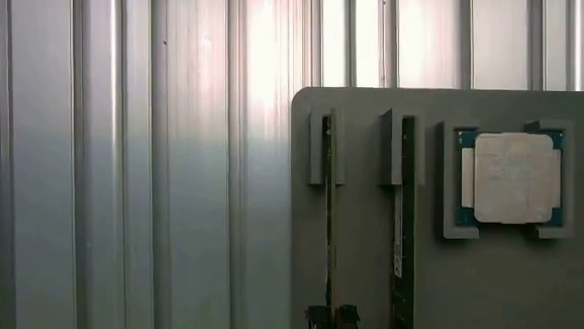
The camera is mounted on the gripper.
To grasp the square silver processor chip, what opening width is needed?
Around 4.2 cm, I'd say.
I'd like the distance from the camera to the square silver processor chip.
I'd say 18.8 cm.
